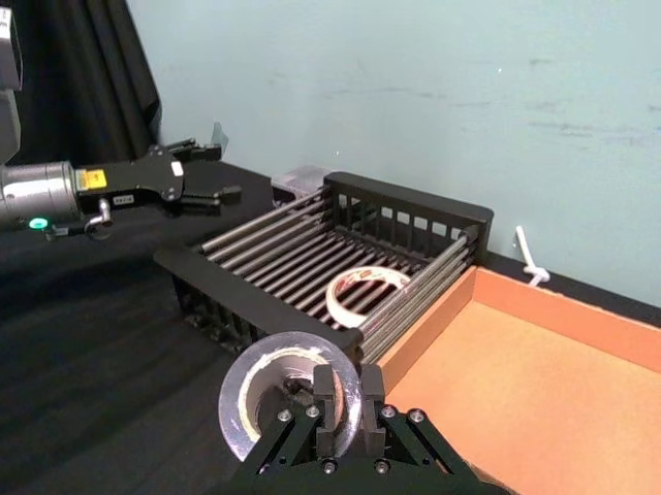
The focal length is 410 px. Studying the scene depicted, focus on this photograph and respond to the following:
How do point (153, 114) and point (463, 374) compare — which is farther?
point (153, 114)

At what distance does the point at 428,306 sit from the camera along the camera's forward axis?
0.362 metres

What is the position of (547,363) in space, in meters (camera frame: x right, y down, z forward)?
(0.183, 0.094, 0.345)

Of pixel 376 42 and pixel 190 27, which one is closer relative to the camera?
pixel 376 42

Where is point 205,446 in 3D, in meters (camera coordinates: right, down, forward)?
(-0.094, 0.141, 0.296)

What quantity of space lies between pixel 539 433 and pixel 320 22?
55.7 cm

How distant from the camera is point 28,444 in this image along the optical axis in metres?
0.303

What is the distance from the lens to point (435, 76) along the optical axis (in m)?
0.480

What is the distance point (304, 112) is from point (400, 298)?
1.467 feet

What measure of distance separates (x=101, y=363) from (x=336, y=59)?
0.479 meters

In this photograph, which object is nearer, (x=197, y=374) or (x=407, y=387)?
(x=407, y=387)

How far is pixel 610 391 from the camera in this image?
1.038 ft

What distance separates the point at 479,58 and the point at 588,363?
1.067 feet

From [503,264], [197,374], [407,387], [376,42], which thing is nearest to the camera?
[407,387]

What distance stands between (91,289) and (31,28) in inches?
27.81

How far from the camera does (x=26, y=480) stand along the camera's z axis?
27.9 centimetres

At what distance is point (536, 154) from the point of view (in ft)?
1.427

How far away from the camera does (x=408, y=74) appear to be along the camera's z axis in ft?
1.654

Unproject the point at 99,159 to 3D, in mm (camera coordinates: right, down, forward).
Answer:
(-564, -228, 975)

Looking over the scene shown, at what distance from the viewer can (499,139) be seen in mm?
457

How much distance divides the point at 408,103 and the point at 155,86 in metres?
0.722

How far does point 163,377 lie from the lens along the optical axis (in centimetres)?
35.4

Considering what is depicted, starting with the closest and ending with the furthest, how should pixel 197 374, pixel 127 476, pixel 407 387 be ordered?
pixel 127 476, pixel 407 387, pixel 197 374
